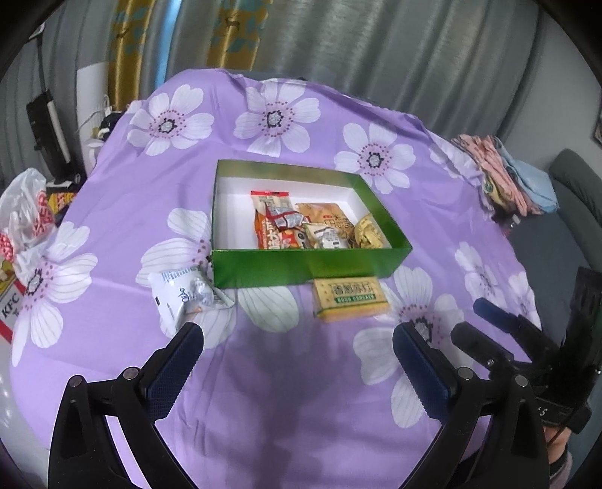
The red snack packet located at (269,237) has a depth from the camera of 282 millimetres.
